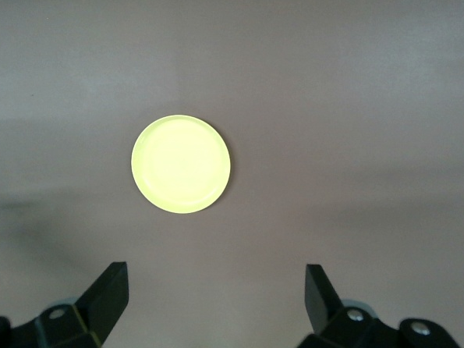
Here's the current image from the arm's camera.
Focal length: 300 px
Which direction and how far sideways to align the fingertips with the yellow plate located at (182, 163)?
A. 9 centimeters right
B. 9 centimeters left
B
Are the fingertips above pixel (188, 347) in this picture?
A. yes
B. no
A
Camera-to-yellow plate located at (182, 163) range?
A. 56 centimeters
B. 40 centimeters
A
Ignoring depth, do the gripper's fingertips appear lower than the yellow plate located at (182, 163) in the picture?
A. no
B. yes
B
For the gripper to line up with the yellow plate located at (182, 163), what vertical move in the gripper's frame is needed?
1 centimeter up.
